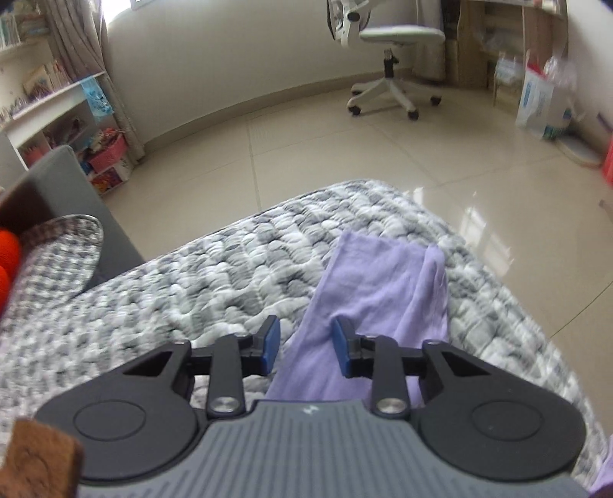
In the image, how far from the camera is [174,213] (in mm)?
1002

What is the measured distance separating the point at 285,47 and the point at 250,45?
21.3 cm

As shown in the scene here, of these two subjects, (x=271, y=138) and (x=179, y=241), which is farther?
(x=271, y=138)

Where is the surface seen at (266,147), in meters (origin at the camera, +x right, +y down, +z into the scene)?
(-0.185, -0.479, 1.200)

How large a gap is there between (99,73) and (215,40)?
2.315 ft

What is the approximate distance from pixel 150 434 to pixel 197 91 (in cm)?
186.4

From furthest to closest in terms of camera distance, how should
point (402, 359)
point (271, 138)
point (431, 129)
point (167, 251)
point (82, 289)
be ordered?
point (271, 138)
point (431, 129)
point (167, 251)
point (82, 289)
point (402, 359)

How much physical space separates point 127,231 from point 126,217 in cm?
12.8

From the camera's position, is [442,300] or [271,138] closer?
[442,300]

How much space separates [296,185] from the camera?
36.79 inches

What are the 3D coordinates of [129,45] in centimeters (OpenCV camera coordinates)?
(-105.4, -123.9, 108.3)

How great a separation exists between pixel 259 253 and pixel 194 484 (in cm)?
17.3

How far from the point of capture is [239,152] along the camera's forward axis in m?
1.233

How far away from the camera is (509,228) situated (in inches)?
24.70

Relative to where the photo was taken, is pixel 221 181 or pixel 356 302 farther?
pixel 221 181

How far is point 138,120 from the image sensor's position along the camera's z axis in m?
1.428

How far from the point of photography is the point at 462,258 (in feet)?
0.556

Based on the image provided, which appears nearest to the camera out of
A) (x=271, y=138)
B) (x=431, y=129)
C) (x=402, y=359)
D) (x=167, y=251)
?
(x=402, y=359)

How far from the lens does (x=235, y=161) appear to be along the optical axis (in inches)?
46.11

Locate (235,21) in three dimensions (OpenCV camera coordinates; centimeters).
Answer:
(-42.3, -136.3, 120.9)

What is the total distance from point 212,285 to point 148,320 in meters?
0.057

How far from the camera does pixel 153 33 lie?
109.6 cm

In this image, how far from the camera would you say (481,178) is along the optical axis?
2.569 feet
